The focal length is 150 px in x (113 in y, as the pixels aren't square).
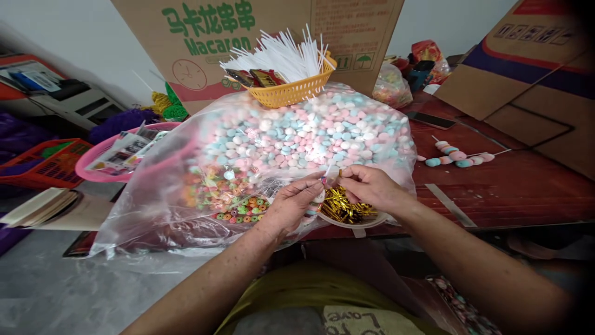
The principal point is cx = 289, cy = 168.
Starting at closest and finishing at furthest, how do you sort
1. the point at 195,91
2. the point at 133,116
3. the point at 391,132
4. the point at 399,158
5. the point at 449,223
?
the point at 449,223 → the point at 399,158 → the point at 391,132 → the point at 195,91 → the point at 133,116

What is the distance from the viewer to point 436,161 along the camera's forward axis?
0.399 m

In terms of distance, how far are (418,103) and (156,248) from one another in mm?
1134

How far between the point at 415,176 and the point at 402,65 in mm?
868

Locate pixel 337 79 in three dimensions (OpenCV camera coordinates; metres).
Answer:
(0.159, -0.388, 0.479)

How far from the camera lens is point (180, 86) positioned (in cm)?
49.8

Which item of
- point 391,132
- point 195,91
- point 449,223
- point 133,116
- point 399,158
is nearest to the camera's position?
point 449,223

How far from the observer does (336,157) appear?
39.9cm

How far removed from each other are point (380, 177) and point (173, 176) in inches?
16.48

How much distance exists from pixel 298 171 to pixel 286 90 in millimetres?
253

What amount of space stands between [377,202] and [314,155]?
23.6 centimetres

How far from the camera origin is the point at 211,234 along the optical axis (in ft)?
1.067

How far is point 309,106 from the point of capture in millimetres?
386

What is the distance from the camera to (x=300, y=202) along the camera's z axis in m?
0.198

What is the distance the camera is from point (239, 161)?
0.354m

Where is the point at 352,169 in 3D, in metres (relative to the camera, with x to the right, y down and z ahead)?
(0.104, 0.000, 0.239)

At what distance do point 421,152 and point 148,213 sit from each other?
2.405 feet

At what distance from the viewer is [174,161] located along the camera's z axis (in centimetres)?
34.0

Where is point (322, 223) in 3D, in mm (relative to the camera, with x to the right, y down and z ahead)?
(72, 152, 308)

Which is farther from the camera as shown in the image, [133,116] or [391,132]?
[133,116]

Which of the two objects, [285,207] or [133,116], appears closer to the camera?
[285,207]

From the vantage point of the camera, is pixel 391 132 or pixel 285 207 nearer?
pixel 285 207

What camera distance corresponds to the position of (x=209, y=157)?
1.188ft
